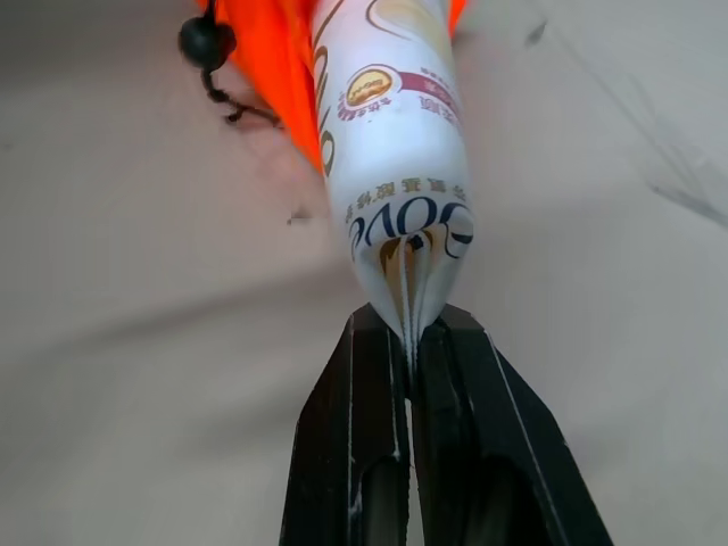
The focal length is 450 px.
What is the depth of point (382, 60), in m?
0.104
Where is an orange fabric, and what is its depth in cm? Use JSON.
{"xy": [280, 69], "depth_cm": 15.3}
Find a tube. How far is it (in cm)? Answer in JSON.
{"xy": [393, 135], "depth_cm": 8.7}
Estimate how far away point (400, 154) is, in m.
0.083
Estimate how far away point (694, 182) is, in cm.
24.1
